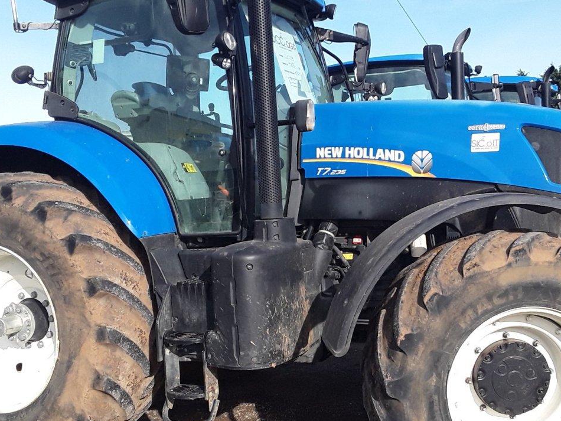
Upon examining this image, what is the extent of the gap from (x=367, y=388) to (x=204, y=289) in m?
0.77

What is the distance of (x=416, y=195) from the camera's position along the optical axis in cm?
299

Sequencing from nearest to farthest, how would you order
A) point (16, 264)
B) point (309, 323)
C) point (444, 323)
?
1. point (444, 323)
2. point (309, 323)
3. point (16, 264)

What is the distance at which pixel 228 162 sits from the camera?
3.11 metres

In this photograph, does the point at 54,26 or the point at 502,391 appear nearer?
the point at 502,391

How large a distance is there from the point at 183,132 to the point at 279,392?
5.72 ft

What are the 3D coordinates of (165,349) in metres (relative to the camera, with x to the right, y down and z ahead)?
(-0.47, 0.57, 2.75)

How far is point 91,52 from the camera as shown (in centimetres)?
343

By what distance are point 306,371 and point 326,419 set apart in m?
0.93

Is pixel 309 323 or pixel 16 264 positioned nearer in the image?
pixel 309 323

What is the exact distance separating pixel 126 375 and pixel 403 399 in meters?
1.18

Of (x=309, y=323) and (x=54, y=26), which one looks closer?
(x=309, y=323)

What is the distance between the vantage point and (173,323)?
9.27 ft

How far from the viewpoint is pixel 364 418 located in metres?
3.54

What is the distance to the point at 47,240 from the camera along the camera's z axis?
9.53 feet

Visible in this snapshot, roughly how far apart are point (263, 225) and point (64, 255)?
84 centimetres

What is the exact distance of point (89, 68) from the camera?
3.44 m

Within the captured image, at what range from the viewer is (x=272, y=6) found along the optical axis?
11.2 ft

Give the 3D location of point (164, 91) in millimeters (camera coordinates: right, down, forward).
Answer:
(-541, -556, 3228)

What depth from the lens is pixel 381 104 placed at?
3120 millimetres

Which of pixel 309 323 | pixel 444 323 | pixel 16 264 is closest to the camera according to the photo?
pixel 444 323

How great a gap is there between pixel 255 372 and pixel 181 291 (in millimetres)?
1817

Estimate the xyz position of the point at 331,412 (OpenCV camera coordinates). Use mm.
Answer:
(281, 1113, 3646)
